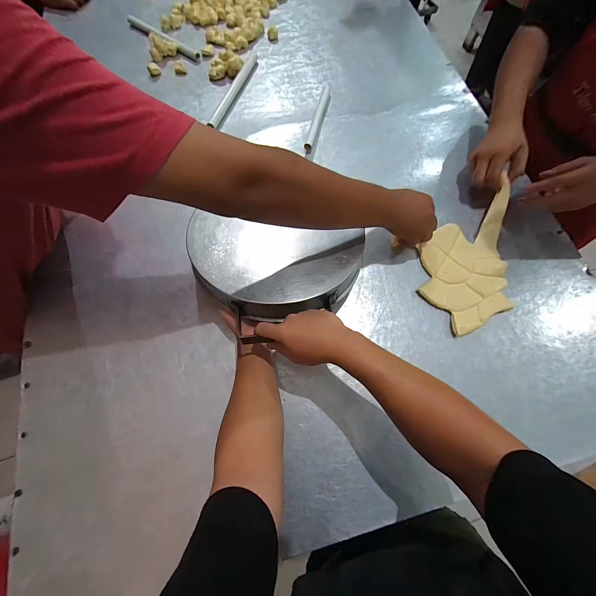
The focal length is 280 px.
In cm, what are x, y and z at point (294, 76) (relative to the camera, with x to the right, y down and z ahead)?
(-0.9, -59.0, 74.1)

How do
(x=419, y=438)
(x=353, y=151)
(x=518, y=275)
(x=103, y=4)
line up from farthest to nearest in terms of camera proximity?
(x=103, y=4) > (x=353, y=151) > (x=518, y=275) > (x=419, y=438)

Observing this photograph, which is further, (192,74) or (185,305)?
(192,74)

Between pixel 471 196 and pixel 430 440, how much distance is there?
515mm

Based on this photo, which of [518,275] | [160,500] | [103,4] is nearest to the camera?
[160,500]

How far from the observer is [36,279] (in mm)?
509

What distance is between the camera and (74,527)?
41.6cm

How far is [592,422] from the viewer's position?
46.0cm

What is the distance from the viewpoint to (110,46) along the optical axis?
75.1 cm

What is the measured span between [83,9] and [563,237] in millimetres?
1409

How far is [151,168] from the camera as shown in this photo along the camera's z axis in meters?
0.270

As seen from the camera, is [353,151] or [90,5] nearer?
[353,151]

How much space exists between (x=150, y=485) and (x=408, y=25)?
1.263m

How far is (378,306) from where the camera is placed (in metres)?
0.533

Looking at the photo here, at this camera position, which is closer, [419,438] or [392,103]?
[419,438]

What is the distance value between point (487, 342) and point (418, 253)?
20.5 cm

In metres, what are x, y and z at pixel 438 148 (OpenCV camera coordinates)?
(0.331, -0.352, 0.652)

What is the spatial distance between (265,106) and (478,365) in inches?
30.06

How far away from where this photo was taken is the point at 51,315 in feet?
1.659

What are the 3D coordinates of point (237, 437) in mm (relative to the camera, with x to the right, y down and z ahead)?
(-79, 183, 364)

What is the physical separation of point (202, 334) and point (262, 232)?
0.213 metres

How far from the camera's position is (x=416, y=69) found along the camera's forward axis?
0.745 m

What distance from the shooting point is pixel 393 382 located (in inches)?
12.85
